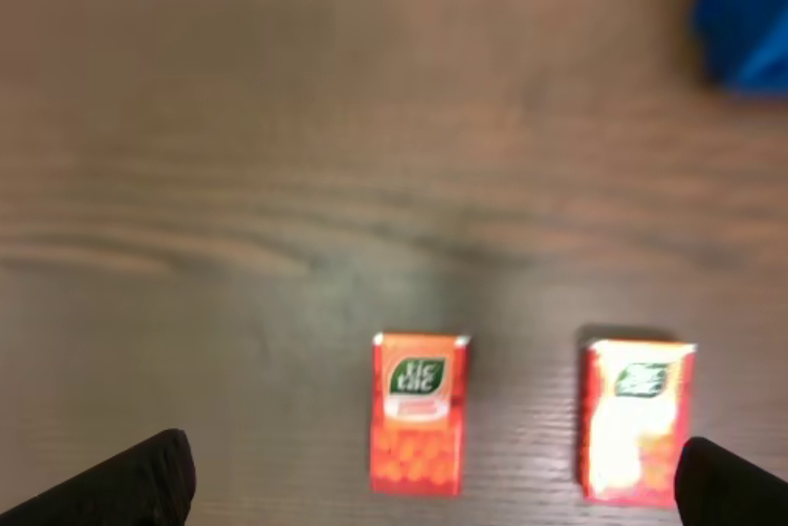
Operator: real length of the orange box at column 419, row 359?
1. 138 millimeters
2. 63 millimeters
Robot: 2.
Operator: More than 90 millimeters wide: is that true of the orange box at column 419, row 359?
1. Yes
2. No
Robot: 2.
